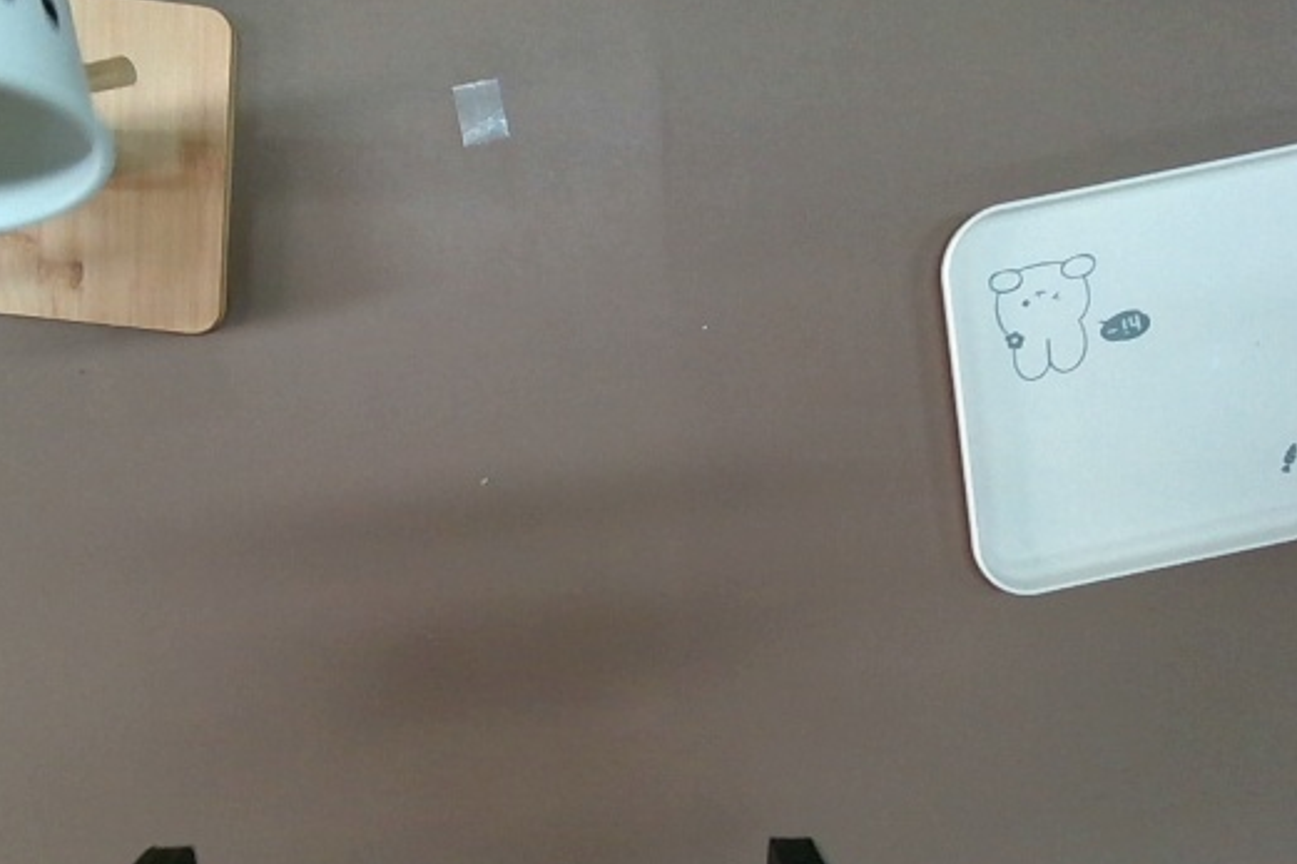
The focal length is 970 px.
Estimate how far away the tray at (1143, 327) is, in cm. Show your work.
True size ≈ 22.1 cm
Edge pixels: (1123, 182), (1198, 558)
Apparent size = √((1198 − 1123)² + (558 − 182)²) = 383 px
Depth = focal length × true size ÷ apparent size = 970 × 22.1 ÷ 383 = 56.0 cm
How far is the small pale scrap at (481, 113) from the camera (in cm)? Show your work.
True size ≈ 3.0 cm
Edge pixels: (475, 84), (487, 142)
Apparent size = √((487 − 475)² + (142 − 84)²) = 59 px
Depth = focal length × true size ÷ apparent size = 970 × 3.0 ÷ 59 = 49.3 cm
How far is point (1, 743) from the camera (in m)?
0.551
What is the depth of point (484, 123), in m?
0.495
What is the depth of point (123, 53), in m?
0.472
